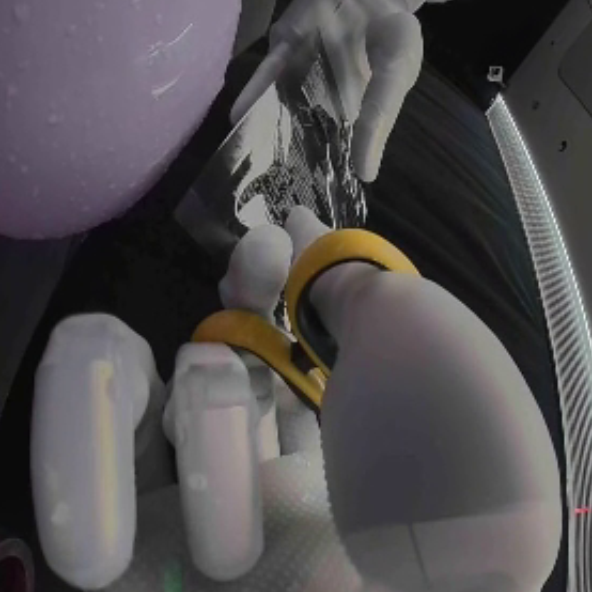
**Relative to the camera, is the point at (180, 308) farther off than the point at (505, 319)? Return JSON.**
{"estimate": false}

**checking depth order, the point at (511, 63) or the point at (543, 259) nearer the camera? Return JSON.**
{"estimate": "point at (543, 259)"}

**Camera-to-point at (561, 86) range? Report lengths in metres. No need to be exact. Return JSON.**
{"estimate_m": 1.3}

**Estimate the real-world distance between the point at (543, 259) and the point at (505, 319). Report lengths in metres. No need to be exact. Return JSON.**
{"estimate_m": 0.6}

